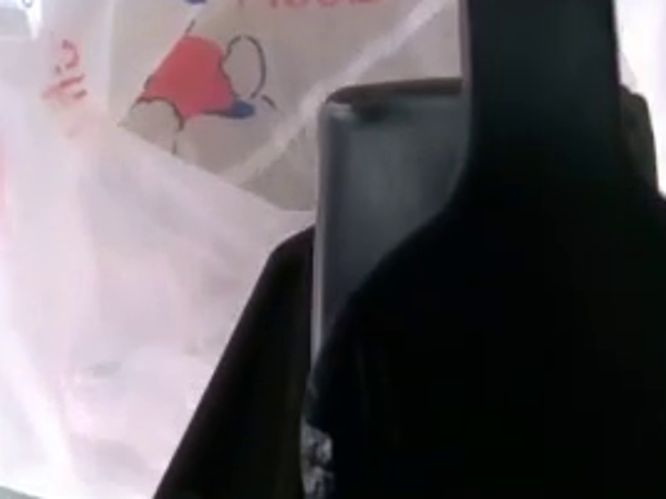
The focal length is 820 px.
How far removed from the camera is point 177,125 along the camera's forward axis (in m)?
0.367

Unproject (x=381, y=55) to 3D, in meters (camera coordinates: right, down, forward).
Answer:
(0.021, -0.082, 0.353)

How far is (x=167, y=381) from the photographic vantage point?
0.930 ft

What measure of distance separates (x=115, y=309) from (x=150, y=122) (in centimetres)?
11.2

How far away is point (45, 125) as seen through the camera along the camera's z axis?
268 mm

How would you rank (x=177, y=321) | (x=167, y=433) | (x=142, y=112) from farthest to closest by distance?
(x=142, y=112) → (x=177, y=321) → (x=167, y=433)

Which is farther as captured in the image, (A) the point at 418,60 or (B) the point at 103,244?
(A) the point at 418,60

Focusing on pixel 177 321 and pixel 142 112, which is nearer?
pixel 177 321

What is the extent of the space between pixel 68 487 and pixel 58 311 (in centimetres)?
5.6

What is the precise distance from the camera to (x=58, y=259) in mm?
269

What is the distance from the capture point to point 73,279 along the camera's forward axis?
0.274 m

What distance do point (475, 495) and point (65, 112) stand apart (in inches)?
9.84

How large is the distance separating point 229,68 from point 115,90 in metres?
0.070

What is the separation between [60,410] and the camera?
262mm

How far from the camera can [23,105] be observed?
0.256m

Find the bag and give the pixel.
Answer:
(212,150)

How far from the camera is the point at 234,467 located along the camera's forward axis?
0.086m

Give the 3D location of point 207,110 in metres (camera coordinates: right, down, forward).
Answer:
(-0.054, -0.061, 0.367)
